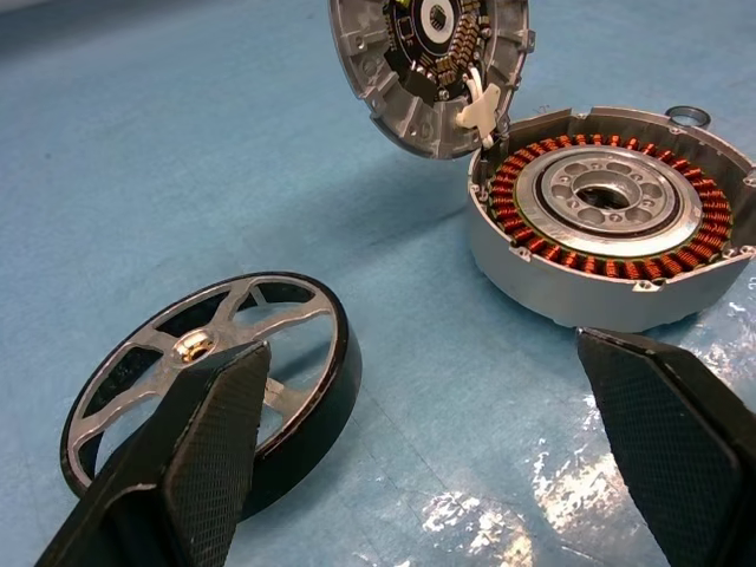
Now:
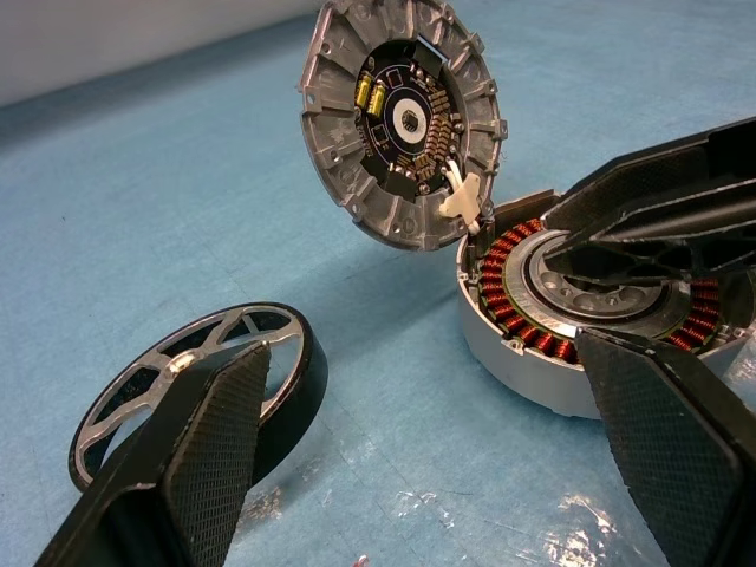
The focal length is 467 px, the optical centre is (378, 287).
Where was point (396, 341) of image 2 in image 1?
[401, 251]
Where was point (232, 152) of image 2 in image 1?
[237, 55]
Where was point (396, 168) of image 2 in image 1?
[418, 67]
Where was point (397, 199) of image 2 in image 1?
[416, 100]
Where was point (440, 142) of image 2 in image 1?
[465, 45]
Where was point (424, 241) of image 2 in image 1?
[438, 149]
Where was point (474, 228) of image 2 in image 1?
[488, 142]
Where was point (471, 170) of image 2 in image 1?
[493, 81]
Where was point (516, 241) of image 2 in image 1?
[529, 159]
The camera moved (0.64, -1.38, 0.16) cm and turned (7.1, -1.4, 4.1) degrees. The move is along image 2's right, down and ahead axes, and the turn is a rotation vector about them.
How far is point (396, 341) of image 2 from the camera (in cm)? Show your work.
In image 1: (401, 251)
Lens distortion: small
With the camera's turn undone = (401, 251) rotated by (-7.1, 1.4, -4.1) degrees = (412, 307)
Shift in y = 307 − 341 = -34 px
Pixels from centre = 307 − 287 = 20 px
Depth = (focal length × move down − pixels from centre × move ahead) / shift = (467 × (-1.38) − 20 × 0.16) / (-34) = (-644.46 − 3.2) / (-34) = -647.66 / (-34) = 19.0 cm
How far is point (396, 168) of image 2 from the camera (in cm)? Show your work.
In image 1: (418, 67)
Lens distortion: small
With the camera's turn undone = (418, 67) rotated by (-7.1, 1.4, -4.1) degrees = (414, 131)
Shift in y = 131 − 168 = -37 px
Pixels from centre = 131 − 287 = -156 px
Depth = (focal length × move down − pixels from centre × move ahead) / shift = (467 × (-1.38) − (-156) × 0.16) / (-37) = (-644.46 − (-24.96)) / (-37) = -619.5 / (-37) = 16.7 cm
